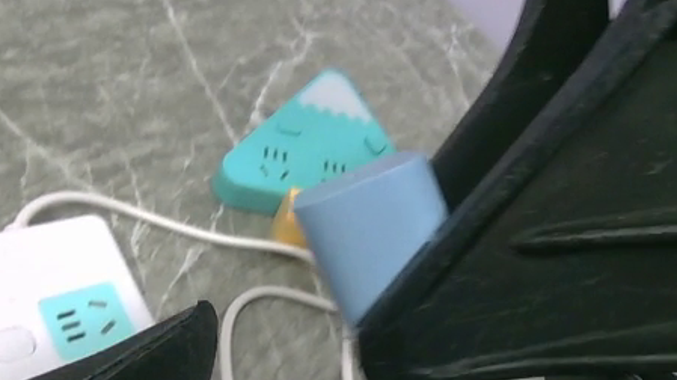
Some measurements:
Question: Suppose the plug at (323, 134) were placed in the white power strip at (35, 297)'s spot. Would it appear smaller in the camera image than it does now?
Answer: no

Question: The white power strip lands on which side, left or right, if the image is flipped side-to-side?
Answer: right

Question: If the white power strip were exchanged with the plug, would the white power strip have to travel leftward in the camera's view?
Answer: no

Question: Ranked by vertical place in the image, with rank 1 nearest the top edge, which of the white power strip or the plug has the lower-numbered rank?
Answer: the plug

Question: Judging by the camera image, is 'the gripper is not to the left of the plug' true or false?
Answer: true

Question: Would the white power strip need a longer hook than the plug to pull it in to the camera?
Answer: no

